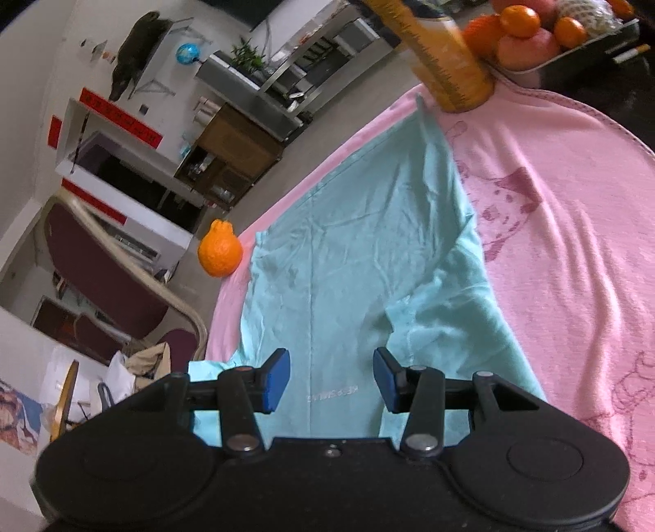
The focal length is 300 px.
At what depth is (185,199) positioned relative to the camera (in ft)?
11.395

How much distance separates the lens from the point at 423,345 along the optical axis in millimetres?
222

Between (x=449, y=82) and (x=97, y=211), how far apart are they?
424.2cm

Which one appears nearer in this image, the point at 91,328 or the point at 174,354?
the point at 174,354

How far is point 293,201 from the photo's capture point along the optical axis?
0.548 m

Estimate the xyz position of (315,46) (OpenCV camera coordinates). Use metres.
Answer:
(-0.137, -1.667, 1.663)

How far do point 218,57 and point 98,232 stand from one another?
1.940 m

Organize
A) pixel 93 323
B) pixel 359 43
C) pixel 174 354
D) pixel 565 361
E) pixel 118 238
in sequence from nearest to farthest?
pixel 565 361 < pixel 174 354 < pixel 359 43 < pixel 93 323 < pixel 118 238

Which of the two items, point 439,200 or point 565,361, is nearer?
point 565,361

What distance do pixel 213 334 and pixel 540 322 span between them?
1.790 ft

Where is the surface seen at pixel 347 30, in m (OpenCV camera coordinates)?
(0.084, -1.637, 1.470)

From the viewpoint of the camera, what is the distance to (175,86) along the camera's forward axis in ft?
6.154

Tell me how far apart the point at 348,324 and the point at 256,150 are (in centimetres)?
217.3

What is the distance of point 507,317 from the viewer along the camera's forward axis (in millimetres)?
186

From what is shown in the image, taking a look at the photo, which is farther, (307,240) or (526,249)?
(307,240)

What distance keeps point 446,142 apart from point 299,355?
294 mm

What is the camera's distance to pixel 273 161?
86.44 inches

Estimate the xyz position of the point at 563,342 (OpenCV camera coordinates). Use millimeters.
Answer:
(142, 37, 147)

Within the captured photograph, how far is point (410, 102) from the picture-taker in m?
0.406

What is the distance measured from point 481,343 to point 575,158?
0.180m

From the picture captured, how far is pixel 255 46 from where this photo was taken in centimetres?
168.7

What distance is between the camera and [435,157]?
11.95 inches

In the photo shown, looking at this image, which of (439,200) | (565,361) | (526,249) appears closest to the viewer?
(565,361)
